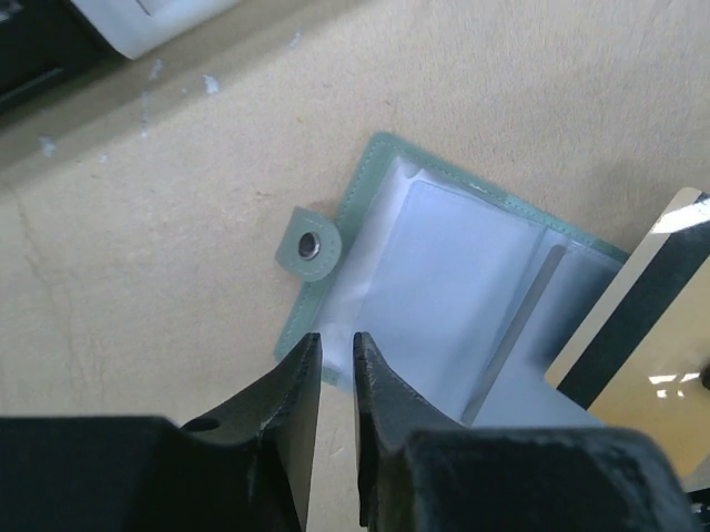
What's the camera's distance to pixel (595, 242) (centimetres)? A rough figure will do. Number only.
18
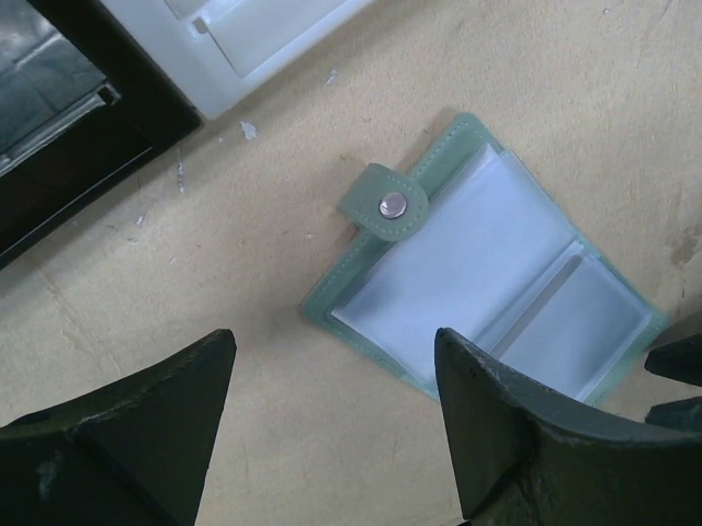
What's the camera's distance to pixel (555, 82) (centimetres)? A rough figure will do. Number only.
18
